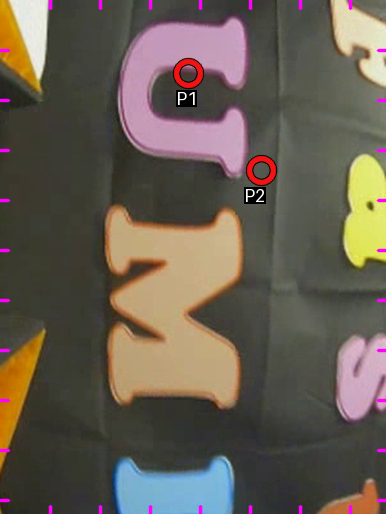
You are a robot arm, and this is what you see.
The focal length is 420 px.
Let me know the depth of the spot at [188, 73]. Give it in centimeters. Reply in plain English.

Around 69.6 cm.

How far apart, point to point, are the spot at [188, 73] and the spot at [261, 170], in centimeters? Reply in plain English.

About 23.9 cm apart.

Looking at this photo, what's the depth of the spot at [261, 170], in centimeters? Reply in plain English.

72.1 cm, roughly.

